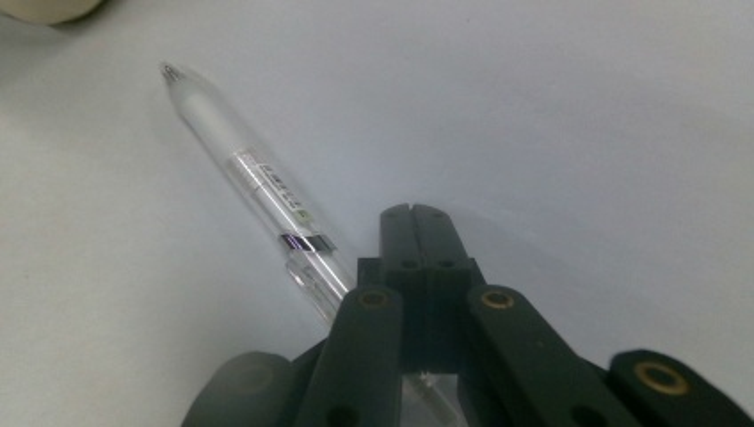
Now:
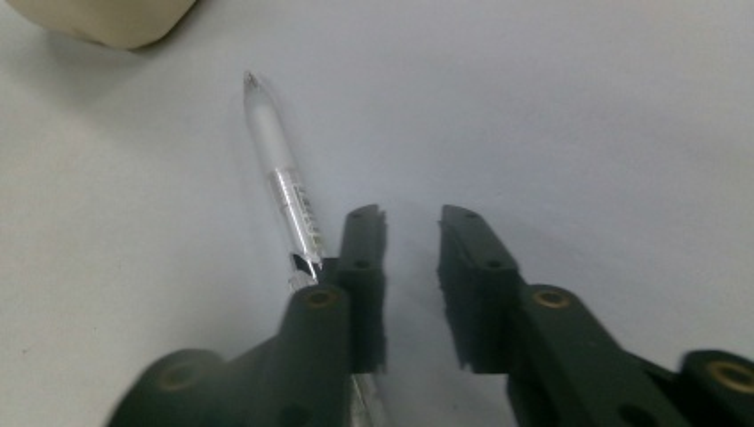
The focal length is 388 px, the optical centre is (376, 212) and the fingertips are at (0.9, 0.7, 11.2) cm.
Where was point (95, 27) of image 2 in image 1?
out of view
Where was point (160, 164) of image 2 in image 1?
[82, 158]
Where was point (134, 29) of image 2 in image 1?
[51, 3]
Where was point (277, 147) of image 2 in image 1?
[227, 132]
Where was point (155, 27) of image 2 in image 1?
[77, 3]
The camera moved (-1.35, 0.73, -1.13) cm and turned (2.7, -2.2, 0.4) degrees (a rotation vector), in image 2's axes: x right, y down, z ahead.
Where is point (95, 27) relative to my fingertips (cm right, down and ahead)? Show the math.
Same point in image 1: out of view, so can't triangulate
Estimated depth ~ 15.7 cm
Right of the camera ~ -11.5 cm
Down from the camera ~ -7.6 cm
Offset = (right, down, depth) - fingertips = (-11.5, -7.6, 15.7) - (0.9, 0.7, 11.2) = (-12.4, -8.3, 4.5) cm
Between the fingers? no
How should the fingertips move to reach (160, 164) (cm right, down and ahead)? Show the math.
Same point in image 1: (82, 158)
Lens distortion: small
With the camera's turn undone = (82, 158) rotated by (-2.7, 2.2, -0.4) degrees = (106, 180)
Disparity in x = 106 - 160 = -54 px
Pixels from centre = 106 - 376 = -270 px
Depth = (focal length * move right - pixels from centre * move ahead) / disparity = (388 * (-1.35) - (-270) * (-1.13)) / (-54) = (-523.8 - 305.1) / (-54) = -828.9 / (-54) = 15.3 cm
Right of the camera = (x - centre x) * depth / focal length = (160 - 376) * 15.3 / 388 = -8.5 cm
Down from the camera = (y - centre y) * depth / focal length = (164 - 212) * 15.3 / 388 = -1.9 cm
Offset = (right, down, depth) - fingertips = (-8.5, -1.9, 15.3) - (0.9, 0.7, 11.2) = (-9.4, -2.6, 4.1) cm
Between the fingers? no
